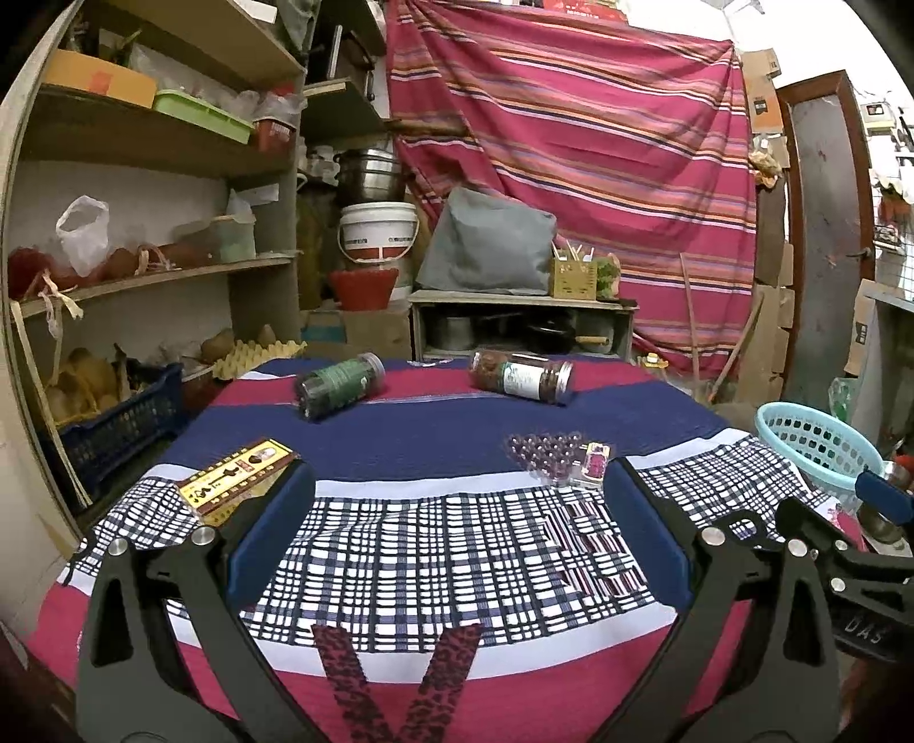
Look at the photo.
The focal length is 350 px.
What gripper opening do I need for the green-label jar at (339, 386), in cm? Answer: approx. 6.0 cm
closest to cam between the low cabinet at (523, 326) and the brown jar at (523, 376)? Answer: the brown jar
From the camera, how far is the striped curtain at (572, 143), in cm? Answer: approx. 123.6 cm
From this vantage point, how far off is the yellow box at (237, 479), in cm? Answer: approx. 25.8 cm
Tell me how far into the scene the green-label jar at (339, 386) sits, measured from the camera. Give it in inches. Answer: approx. 17.1 in
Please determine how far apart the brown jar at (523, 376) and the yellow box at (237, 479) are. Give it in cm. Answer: approx. 36.3 cm
